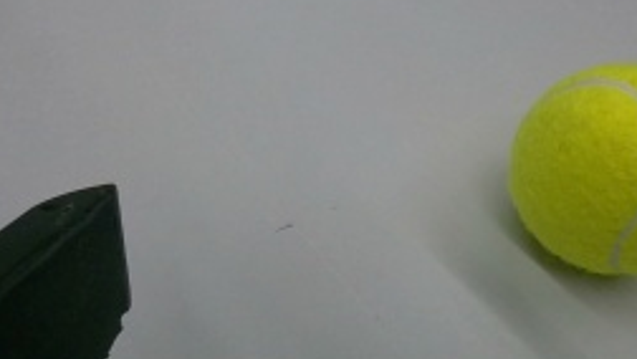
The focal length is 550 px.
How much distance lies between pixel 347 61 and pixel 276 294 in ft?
0.400

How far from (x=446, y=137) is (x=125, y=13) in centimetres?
15.3

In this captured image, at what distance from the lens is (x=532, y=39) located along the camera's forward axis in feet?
0.914

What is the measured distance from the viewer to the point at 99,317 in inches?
3.12

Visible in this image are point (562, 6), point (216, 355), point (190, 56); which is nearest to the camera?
point (216, 355)

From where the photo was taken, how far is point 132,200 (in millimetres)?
180

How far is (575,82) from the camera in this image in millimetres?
163

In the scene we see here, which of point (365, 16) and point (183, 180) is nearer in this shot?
point (183, 180)

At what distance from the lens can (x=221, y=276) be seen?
0.165 m

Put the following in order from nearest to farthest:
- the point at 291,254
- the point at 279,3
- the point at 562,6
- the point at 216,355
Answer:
the point at 216,355
the point at 291,254
the point at 279,3
the point at 562,6

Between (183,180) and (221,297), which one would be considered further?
(183,180)

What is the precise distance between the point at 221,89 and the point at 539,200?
0.129 meters

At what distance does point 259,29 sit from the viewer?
0.254m

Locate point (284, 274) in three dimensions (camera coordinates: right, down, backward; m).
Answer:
(-0.010, 0.029, -0.168)

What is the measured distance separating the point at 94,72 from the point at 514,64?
7.39 inches

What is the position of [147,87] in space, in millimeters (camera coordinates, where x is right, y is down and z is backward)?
(-66, -36, -218)

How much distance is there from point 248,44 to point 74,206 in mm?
178

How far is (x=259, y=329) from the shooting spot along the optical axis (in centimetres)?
15.5

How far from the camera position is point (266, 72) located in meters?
0.233

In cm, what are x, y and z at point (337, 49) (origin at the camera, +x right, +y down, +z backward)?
(0.9, -6.0, -25.1)

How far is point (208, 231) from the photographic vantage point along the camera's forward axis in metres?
0.175

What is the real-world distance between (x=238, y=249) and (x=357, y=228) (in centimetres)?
4.0

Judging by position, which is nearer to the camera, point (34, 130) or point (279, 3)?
point (34, 130)
